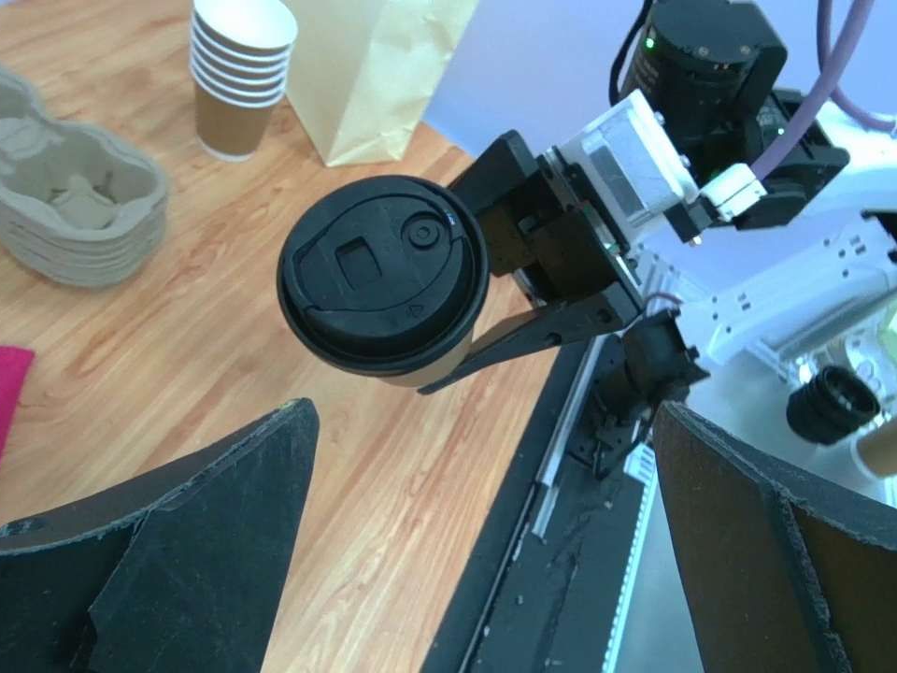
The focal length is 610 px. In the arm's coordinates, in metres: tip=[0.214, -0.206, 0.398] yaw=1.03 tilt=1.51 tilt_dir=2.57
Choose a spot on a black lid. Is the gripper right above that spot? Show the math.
Black lid: pixel (381, 274)
Going straight down, the gripper lands at: (259, 653)
Offset right in the image ≈ -0.018 m (measured in the arm's xy plane; from this camera angle, the point appears right of the landing spot)
Offset up in the image ≈ 0.092 m
Image right, in the arm's axes = (cos(yaw), sin(yaw)) = (cos(1.03), sin(1.03)) = (0.515, 0.857)
Image up, in the arm's axes = (-sin(yaw), cos(yaw)) = (-0.857, 0.515)
Move = offset right × image right + offset up × image up = -0.018 × (0.515, 0.857) + 0.092 × (-0.857, 0.515) = (-0.088, 0.032) m
Goal = tip + move = (0.214, -0.206) + (-0.088, 0.032) = (0.126, -0.174) m
Distance to move = √((-0.088)² + 0.032²) = 0.094 m
Lined up (within 0.02 m)? 0.094 ≥ 0.02, so no
